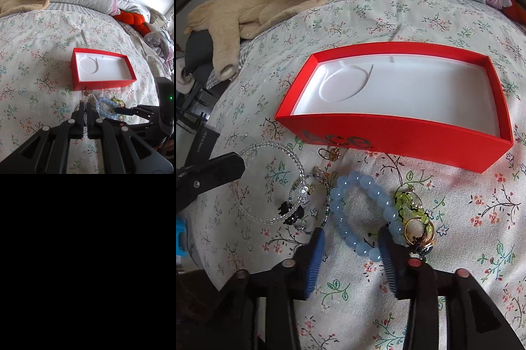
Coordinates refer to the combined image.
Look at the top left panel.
What's the distance to the surface at [111, 28] from the camera position?
A) 14.4 in
B) 31.3 in
Answer: A
I want to know how far the floral bedspread located at [21, 69] is from the surface at [111, 28].
A) 18.4 in
B) 9.6 in
Answer: A
From where this photo was taken, how far away is the floral bedspread located at [21, 69]?
A) 6.6 in
B) 11.3 in
Answer: A
From this vantage point, how far off is the surface at [128, 95]?
A) 10.2 in
B) 6.7 in
Answer: A
Of the surface at [108, 125] and the surface at [34, 103], which lies nearer to the camera?
A) the surface at [34, 103]
B) the surface at [108, 125]
Answer: B
For this image, determine the depth of the surface at [22, 87].
A) 6.0 in
B) 3.2 in
Answer: A
